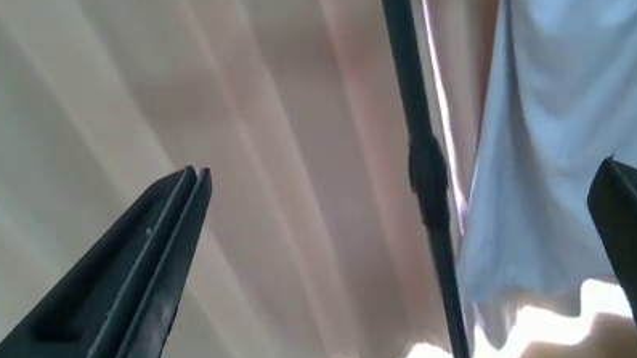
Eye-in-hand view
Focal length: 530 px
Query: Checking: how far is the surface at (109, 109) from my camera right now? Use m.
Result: 0.667 meters.
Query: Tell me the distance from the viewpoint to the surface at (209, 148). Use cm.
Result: 70.6 centimeters.
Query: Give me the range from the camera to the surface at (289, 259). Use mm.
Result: 850 millimeters.
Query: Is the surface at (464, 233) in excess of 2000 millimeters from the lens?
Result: No.
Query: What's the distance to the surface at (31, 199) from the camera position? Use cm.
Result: 72.5 centimeters.
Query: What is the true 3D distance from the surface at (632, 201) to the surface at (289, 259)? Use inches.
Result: 27.9 inches.
